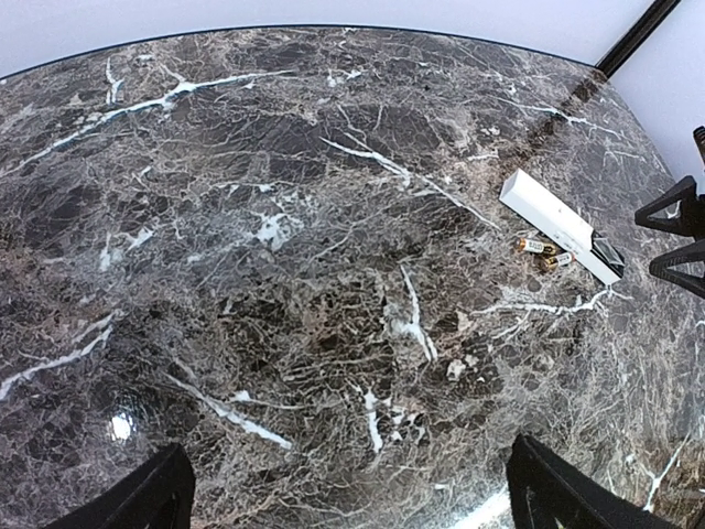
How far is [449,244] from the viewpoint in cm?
29.0

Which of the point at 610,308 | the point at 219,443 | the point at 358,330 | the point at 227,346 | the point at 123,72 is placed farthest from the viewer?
the point at 610,308

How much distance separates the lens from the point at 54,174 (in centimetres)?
22.9

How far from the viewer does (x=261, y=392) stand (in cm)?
21.5

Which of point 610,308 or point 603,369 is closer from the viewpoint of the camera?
point 603,369

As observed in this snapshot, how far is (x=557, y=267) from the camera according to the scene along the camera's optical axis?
0.313m

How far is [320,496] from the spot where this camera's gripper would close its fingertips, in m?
0.136

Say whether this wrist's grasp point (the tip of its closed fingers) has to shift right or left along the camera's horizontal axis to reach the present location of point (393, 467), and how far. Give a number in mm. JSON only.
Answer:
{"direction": "right", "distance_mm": 29}

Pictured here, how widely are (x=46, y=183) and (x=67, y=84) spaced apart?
117mm

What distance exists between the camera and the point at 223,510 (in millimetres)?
181

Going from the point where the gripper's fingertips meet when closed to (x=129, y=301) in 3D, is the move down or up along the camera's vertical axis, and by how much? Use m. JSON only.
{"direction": "up", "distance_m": 0.032}

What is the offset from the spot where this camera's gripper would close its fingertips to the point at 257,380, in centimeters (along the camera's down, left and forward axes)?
(1.5, 5.4, 12.4)

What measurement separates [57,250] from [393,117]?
0.300 metres

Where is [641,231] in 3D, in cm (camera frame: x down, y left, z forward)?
(-4.4, -38.7, 38.4)

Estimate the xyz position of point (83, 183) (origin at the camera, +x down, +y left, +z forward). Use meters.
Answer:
(-0.062, 0.195, 0.232)

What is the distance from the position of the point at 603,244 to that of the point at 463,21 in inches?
14.26

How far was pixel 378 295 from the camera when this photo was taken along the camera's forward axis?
10.14 inches

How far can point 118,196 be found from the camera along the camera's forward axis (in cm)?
23.6

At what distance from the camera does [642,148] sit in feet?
1.585

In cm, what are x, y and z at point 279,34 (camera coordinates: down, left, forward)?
(-24.3, 6.8, 34.3)

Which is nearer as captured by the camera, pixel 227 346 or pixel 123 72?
pixel 227 346

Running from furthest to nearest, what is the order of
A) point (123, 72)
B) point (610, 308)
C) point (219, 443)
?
1. point (610, 308)
2. point (123, 72)
3. point (219, 443)

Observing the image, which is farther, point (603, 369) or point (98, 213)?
point (603, 369)

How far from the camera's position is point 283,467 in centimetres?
20.0

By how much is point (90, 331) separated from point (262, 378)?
0.377 ft

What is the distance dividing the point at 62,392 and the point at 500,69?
56.5 cm

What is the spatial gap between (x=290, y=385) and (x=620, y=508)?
193mm
